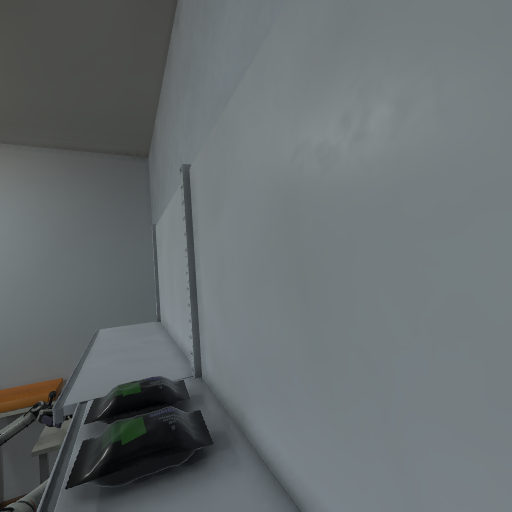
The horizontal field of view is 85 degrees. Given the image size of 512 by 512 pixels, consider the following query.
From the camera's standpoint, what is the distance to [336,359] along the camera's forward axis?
23.3cm

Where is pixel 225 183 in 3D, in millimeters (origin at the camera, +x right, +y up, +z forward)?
(-51, 120, 461)

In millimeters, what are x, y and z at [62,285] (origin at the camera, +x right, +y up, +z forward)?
(-1475, -225, 2118)

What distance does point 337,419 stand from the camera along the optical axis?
235mm

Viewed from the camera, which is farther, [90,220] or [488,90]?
[90,220]

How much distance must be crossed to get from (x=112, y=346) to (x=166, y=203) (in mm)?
826

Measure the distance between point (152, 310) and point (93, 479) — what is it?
217.9cm

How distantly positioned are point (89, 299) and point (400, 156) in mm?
2487

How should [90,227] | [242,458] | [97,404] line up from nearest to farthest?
[242,458]
[97,404]
[90,227]

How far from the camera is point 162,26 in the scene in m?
1.15

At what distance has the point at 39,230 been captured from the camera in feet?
6.82

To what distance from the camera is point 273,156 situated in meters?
0.31

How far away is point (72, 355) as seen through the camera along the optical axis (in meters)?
2.12

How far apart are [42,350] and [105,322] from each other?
1.438 feet

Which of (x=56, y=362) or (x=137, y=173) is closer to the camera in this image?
(x=56, y=362)

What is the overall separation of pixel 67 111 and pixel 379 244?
6.975 ft

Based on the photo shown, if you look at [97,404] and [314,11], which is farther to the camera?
[97,404]

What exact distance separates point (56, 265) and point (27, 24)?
153.9 cm

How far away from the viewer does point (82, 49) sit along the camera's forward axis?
1.24m

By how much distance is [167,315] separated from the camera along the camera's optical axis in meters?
1.23

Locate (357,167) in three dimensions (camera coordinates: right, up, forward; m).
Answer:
(0.074, 0.064, 0.202)

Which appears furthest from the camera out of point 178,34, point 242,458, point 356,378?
point 178,34

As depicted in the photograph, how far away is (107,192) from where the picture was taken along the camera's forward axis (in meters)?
2.29
